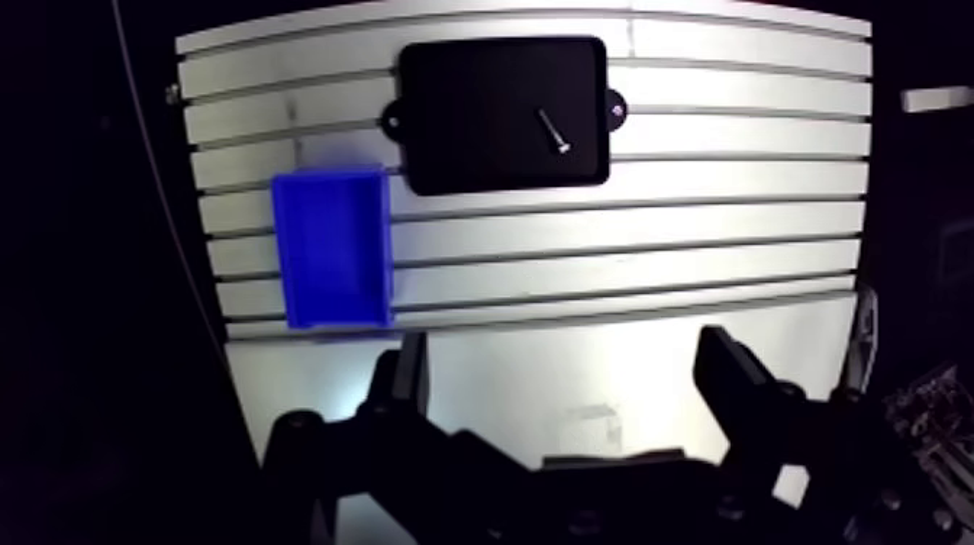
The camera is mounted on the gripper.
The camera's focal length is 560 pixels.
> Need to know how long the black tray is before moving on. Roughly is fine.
0.24 meters.
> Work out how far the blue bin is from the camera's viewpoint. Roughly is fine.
0.57 meters.
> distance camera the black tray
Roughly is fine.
0.52 meters.
